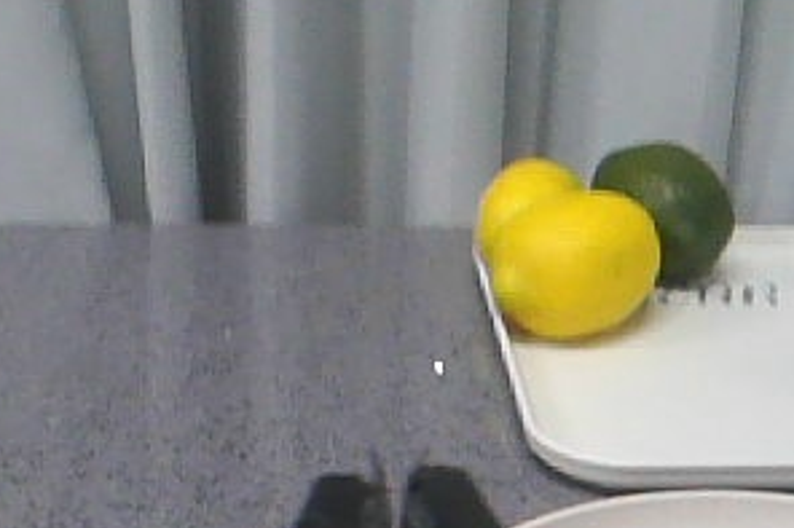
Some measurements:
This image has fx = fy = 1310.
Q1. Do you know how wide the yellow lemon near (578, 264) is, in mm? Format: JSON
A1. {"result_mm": 72}

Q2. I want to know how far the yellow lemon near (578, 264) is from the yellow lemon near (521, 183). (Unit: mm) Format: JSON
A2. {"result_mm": 89}

